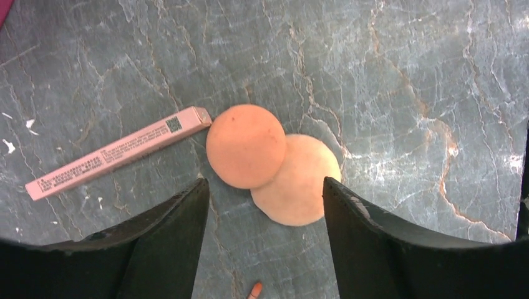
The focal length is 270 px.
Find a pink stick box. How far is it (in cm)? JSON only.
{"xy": [181, 124], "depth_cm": 16.1}
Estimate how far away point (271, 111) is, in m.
0.175
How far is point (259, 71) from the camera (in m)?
0.172
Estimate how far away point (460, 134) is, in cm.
16.8
